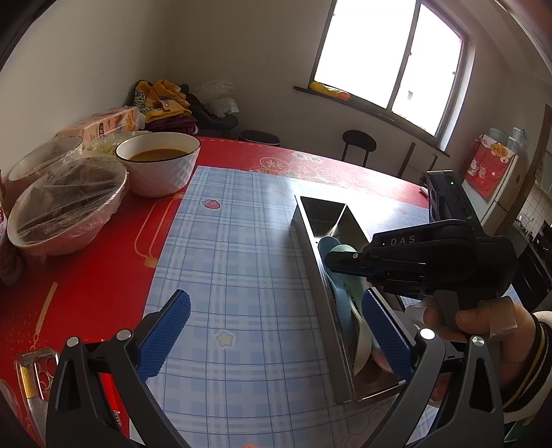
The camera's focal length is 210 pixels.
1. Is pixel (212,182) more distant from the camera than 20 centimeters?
Yep
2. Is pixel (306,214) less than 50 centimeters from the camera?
Yep
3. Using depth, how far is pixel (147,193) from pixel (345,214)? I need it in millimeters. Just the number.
316
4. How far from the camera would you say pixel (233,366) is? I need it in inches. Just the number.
6.0
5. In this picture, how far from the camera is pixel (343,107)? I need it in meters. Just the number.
1.157
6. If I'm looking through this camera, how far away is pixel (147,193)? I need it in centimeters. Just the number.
28.2
